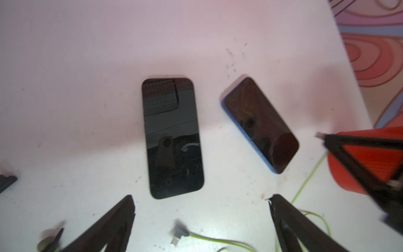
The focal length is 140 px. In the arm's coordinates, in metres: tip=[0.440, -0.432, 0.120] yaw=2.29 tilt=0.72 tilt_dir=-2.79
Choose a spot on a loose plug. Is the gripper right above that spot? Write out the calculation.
Loose plug: at (180, 231)
Where the gripper would land: (180, 178)
Offset right in the picture ≈ 0.003 m
Offset up in the picture ≈ -0.061 m
Picture right, in the arm's axes = (cos(yaw), sin(yaw)) = (cos(2.29), sin(2.29)) = (-0.659, 0.752)
Picture up, in the arm's axes = (-sin(yaw), cos(yaw)) = (-0.752, -0.659)
Move = offset right × picture right + offset up × picture up = 0.003 × (-0.659, 0.752) + (-0.061) × (-0.752, -0.659) = (0.044, 0.042) m
Goal = tip + move = (0.440, -0.432) + (0.044, 0.042) = (0.484, -0.390) m
Length of the move = √(0.044² + 0.042²) = 0.061 m
Lined up (within 0.02 m)? 0.061 ≥ 0.02, so no
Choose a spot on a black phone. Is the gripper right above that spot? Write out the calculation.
Black phone: at (173, 138)
Where the gripper would land: (180, 178)
Offset right in the picture ≈ -0.011 m
Offset up in the picture ≈ 0.051 m
Picture right, in the arm's axes = (cos(yaw), sin(yaw)) = (cos(2.29), sin(2.29)) = (-0.659, 0.752)
Picture up, in the arm's axes = (-sin(yaw), cos(yaw)) = (-0.752, -0.659)
Move = offset right × picture right + offset up × picture up = -0.011 × (-0.659, 0.752) + 0.051 × (-0.752, -0.659) = (-0.031, -0.042) m
Goal = tip + move = (0.440, -0.432) + (-0.031, -0.042) = (0.409, -0.474) m
Length of the move = √((-0.031)² + (-0.042)²) = 0.052 m
Lined up (within 0.02 m)? 0.052 ≥ 0.02, so no
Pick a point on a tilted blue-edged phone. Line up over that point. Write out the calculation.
Tilted blue-edged phone: at (260, 124)
Where the gripper would land: (180, 178)
Offset right in the picture ≈ 0.129 m
Offset up in the picture ≈ 0.074 m
Picture right, in the arm's axes = (cos(yaw), sin(yaw)) = (cos(2.29), sin(2.29)) = (-0.659, 0.752)
Picture up, in the arm's axes = (-sin(yaw), cos(yaw)) = (-0.752, -0.659)
Move = offset right × picture right + offset up × picture up = 0.129 × (-0.659, 0.752) + 0.074 × (-0.752, -0.659) = (-0.141, 0.048) m
Goal = tip + move = (0.440, -0.432) + (-0.141, 0.048) = (0.299, -0.384) m
Length of the move = √((-0.141)² + 0.048²) = 0.149 m
Lined up before moving (within 0.02 m)? 0.149 ≥ 0.02, so no
